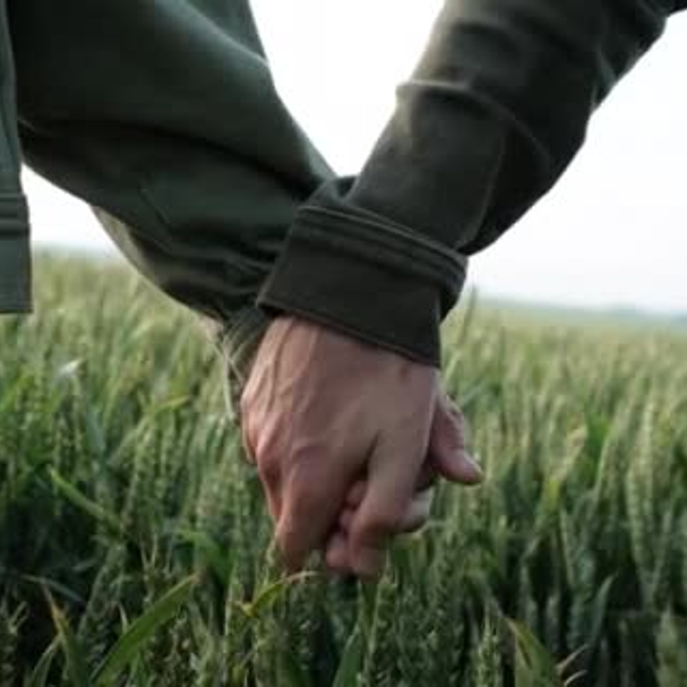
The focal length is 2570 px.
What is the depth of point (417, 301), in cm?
128.4
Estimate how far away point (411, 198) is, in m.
1.294
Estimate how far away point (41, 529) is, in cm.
171.0
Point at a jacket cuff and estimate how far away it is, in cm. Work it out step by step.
Position in the image: (366, 275)
Opposite edges: (286, 241), (447, 312)
Span in the image = sqrt((447 - 286)^2 + (312 - 241)^2) = 176 px
True span: about 8.8 cm
Depth = focal length * true span / span in the image = 2570 * 8.8 / 176 = 128.5 cm
